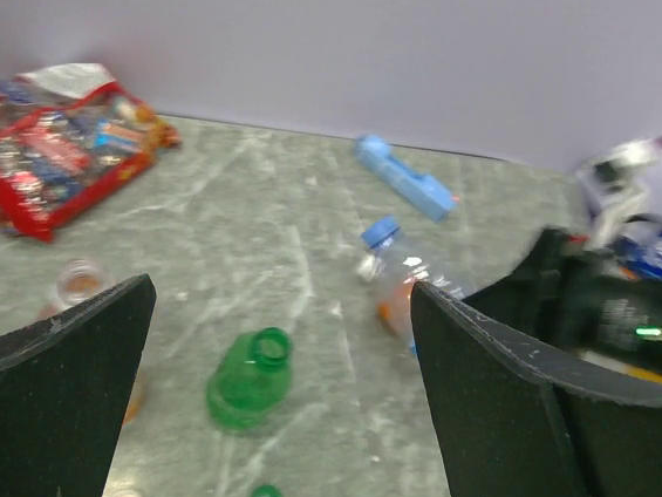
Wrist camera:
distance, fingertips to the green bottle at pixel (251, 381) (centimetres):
20.7
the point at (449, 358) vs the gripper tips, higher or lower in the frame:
lower
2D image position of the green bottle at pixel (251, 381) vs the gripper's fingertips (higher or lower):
lower
